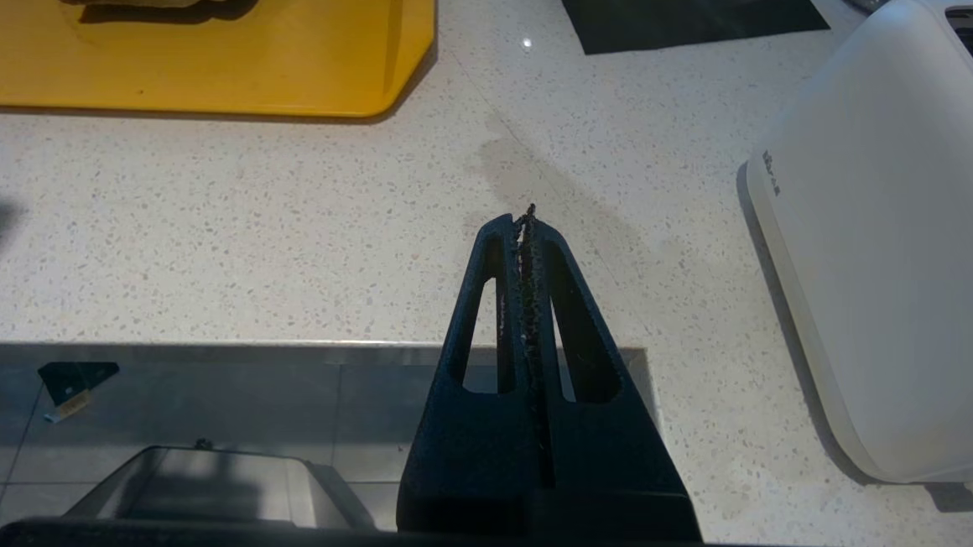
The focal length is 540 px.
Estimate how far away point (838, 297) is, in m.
0.301
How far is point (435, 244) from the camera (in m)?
0.365
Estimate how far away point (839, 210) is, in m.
0.300
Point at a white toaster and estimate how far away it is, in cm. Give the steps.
Position in the image: (892, 234)
Edge pixels: (873, 13), (873, 476)
Size in the image = 476 - 13 = 463 px
Real size ≈ 24.6 cm
Distance = focal length × real size / size in the image = 540 × 24.6 / 463 = 28.7 cm
